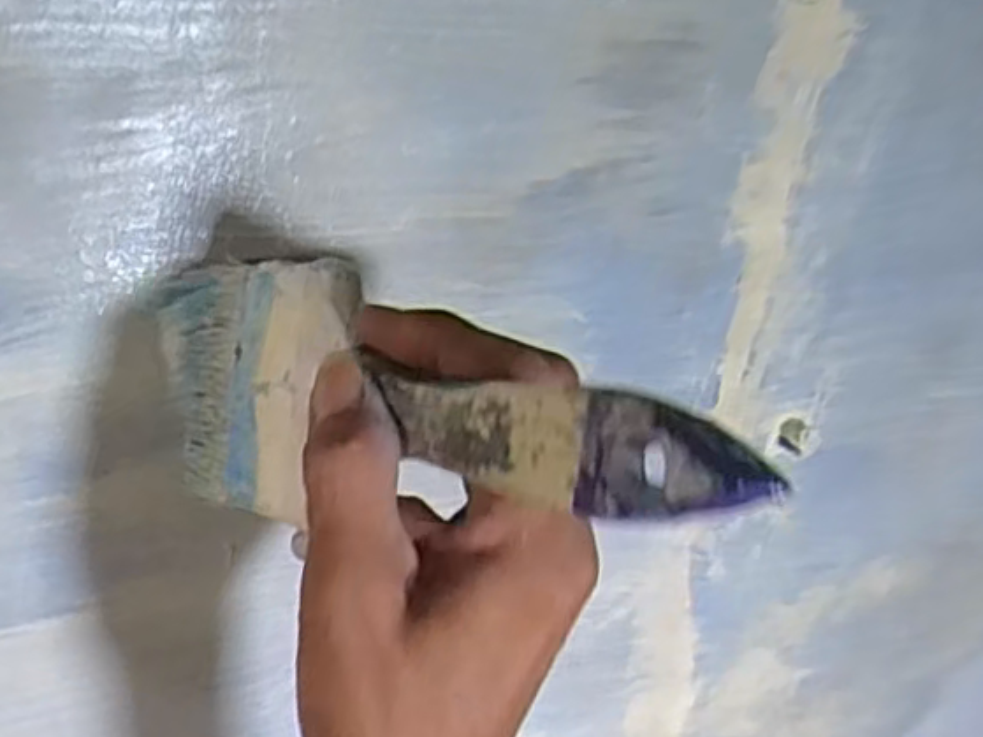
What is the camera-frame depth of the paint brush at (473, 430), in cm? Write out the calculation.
Edge pixels: (186, 479), (783, 475)
Actual size parallel to the image plane ≈ 14.9 cm
Size in pixels = √((783 - 186)² + (479 - 475)²) = 597 px
Focal length ≈ 1050 px
Distance = focal length · actual size / size in pixels = 1050 · 14.9 / 597 = 26.2 cm
